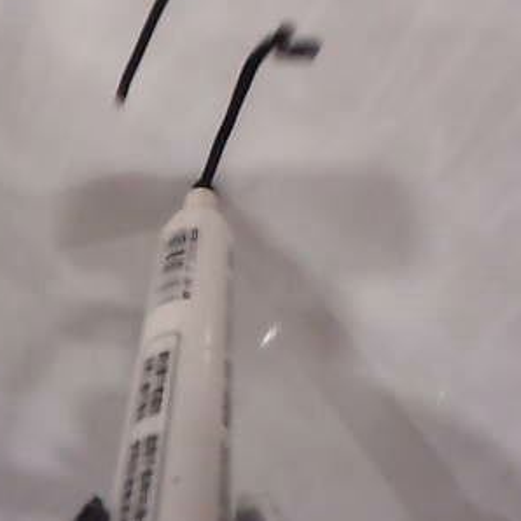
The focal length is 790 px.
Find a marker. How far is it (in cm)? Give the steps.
Pixel: (179, 383)
Edges: (128, 409), (227, 420)
Apparent size = √((227 - 128)² + (420 - 409)²) = 100 px
Real size ≈ 1.4 cm
Depth = focal length × real size / apparent size = 790 × 1.4 / 100 = 11.1 cm
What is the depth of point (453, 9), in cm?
15.0
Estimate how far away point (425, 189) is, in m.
0.165
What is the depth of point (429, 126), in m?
0.160
